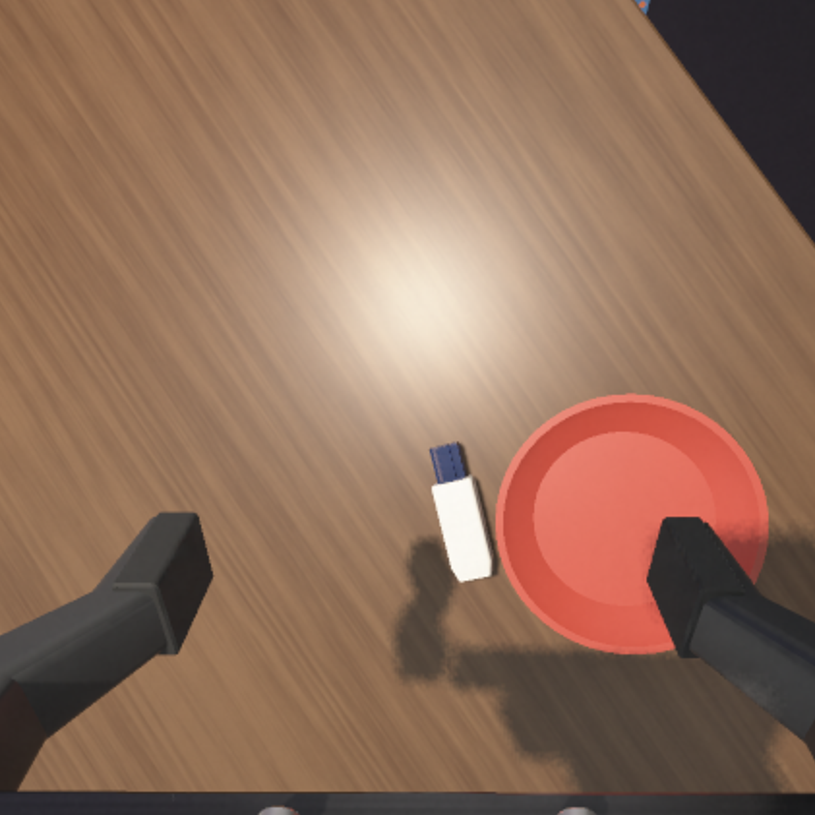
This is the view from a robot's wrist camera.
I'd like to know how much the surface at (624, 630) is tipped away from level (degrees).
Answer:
47 deg
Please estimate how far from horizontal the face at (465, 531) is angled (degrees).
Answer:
0 deg
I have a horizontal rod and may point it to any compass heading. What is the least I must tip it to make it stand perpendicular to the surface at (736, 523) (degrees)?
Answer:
44 deg
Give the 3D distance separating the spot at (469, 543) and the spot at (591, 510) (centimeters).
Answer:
5 cm
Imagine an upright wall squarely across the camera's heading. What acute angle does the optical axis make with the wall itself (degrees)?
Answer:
13 deg
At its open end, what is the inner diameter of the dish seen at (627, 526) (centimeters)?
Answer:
9 cm
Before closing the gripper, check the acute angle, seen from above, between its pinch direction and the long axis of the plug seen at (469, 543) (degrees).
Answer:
75 deg
